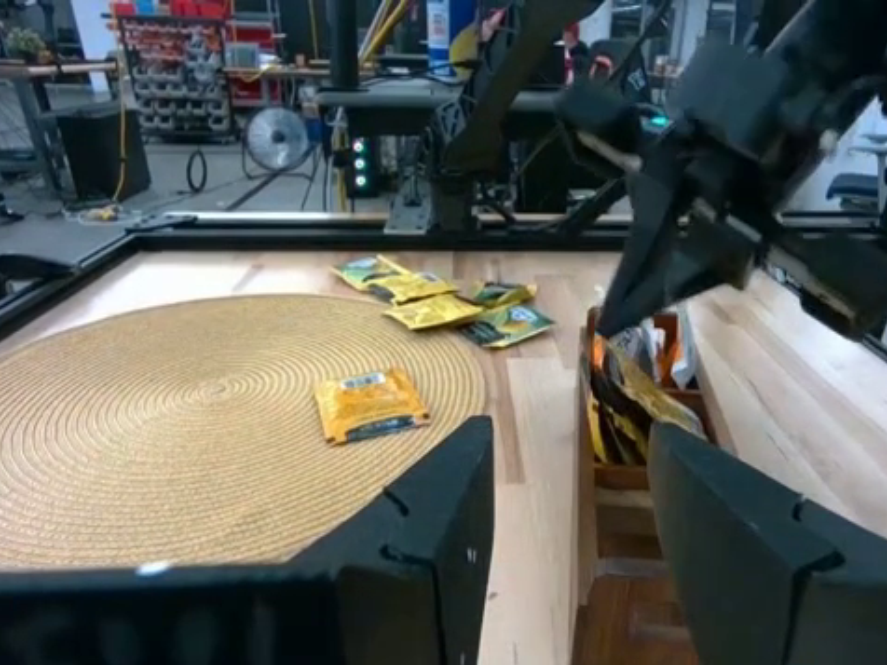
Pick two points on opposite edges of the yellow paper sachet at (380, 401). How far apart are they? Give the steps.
Actual size ≈ 6.0 cm
Edge pixels: (321, 415), (417, 394)
Size in pixels = √((417 − 321)² + (415 − 394)²) = 98 px
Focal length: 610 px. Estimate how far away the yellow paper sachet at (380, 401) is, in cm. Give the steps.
Distance from the camera = focal length × actual size / size in pixels = 610 × 6.0 / 98 = 37.3 cm
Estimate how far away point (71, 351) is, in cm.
43.1
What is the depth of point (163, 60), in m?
3.748
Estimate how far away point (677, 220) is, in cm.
29.4
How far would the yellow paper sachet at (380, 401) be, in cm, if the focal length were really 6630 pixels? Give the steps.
Distance from the camera = focal length × actual size / size in pixels = 6630 × 6.0 / 98 = 405.9 cm
